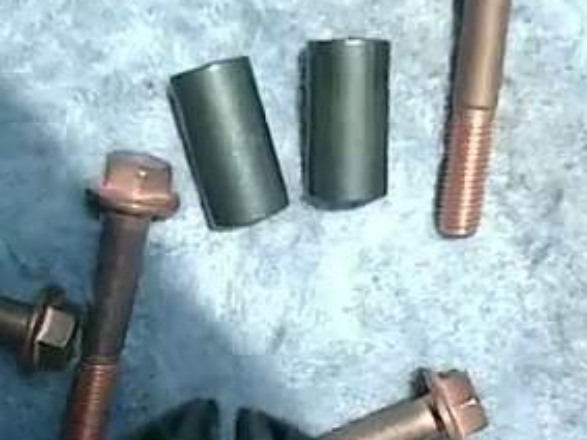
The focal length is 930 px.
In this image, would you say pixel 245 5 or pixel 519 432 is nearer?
pixel 245 5

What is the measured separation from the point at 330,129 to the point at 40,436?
0.10 m

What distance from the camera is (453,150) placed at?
0.21m

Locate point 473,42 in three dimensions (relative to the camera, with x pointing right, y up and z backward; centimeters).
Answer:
(3.8, 3.7, -19.9)

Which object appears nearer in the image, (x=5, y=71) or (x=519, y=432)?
(x=5, y=71)

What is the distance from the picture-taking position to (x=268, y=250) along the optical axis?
21.4 cm

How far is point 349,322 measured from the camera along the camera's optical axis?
21.8 centimetres

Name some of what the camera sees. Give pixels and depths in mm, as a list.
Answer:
- bolt (384, 426): 215 mm

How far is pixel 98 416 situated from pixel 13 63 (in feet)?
0.27

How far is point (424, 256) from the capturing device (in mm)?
216

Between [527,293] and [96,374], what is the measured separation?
3.98 inches

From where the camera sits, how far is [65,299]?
0.21m

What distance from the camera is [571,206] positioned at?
0.707 ft

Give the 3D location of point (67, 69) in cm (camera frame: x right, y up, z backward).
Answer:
(-4.9, 3.3, -20.5)

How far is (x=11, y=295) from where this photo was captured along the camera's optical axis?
21.4cm

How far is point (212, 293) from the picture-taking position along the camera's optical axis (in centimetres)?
21.5

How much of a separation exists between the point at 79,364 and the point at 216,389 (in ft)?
0.11

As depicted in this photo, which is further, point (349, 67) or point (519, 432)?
point (519, 432)
